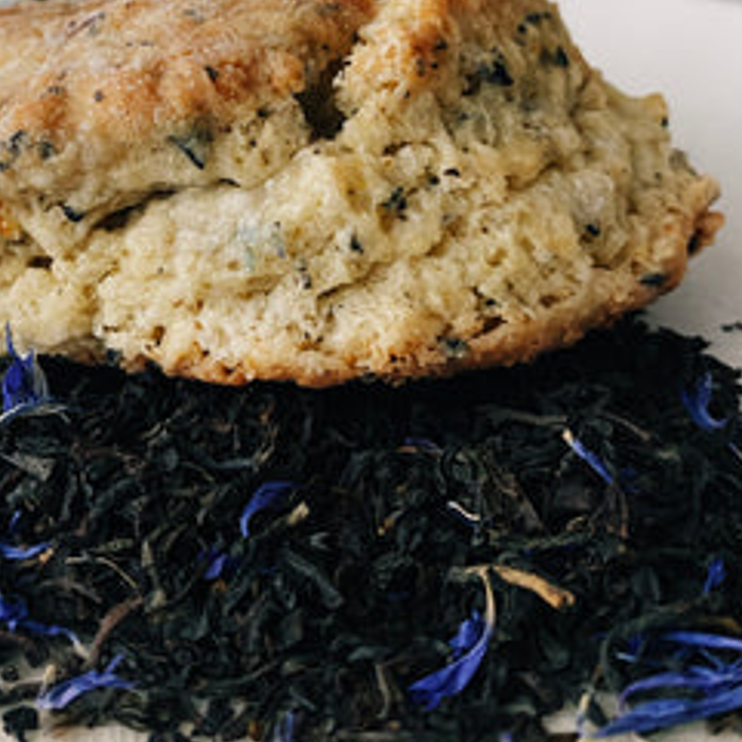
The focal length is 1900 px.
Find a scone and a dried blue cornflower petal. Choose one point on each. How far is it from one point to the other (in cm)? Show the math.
Scone: pixel (257, 173), depth ≈ 20.3 cm
Dried blue cornflower petal: pixel (463, 660), depth ≈ 18.4 cm
Offset across the image ≈ 5.1 cm
Depth offset = 20.3 - 18.4 = 1.9 cm
Total distance = √(offset across the image² + depth offset²) = √(5.1² + 1.9²) = 5.4 cm
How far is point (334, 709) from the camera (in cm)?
18.2
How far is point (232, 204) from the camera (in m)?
0.203
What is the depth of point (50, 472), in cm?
20.2
